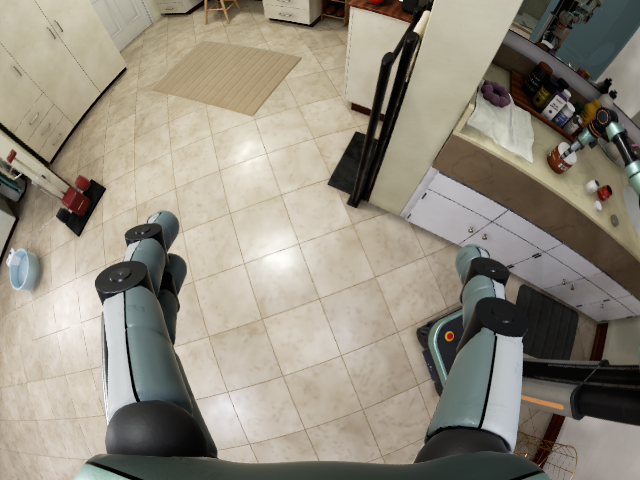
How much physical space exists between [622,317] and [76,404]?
13.071 feet

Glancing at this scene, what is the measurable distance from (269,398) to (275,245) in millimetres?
870

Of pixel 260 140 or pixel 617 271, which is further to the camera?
pixel 260 140

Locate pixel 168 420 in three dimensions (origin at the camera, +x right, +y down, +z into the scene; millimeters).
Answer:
(-24, 29, 34)

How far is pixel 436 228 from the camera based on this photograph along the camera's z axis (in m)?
1.553

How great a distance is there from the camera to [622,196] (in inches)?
31.69

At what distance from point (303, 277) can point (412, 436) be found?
1.130 metres

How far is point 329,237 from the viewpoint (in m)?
1.639

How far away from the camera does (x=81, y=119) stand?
79.21 inches

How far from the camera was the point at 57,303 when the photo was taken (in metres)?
1.488

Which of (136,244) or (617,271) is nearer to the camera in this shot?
(136,244)

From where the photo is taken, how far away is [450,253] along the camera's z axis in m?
1.606

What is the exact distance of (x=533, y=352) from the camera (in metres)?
1.389

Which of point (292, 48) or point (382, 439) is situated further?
point (292, 48)

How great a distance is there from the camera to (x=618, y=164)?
0.842m

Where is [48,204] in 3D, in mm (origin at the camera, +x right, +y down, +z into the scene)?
(-2482, -325, 1744)

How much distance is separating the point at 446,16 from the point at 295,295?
1423 millimetres

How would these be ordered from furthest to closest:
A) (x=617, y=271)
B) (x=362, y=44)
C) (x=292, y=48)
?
(x=292, y=48), (x=362, y=44), (x=617, y=271)

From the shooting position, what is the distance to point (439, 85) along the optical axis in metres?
0.748

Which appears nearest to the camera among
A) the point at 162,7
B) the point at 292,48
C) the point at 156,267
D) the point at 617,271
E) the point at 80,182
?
the point at 156,267

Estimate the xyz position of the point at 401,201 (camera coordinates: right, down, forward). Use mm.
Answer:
(448, -212, 1511)

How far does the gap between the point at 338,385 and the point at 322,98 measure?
193.9 cm

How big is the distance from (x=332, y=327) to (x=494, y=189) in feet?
3.466
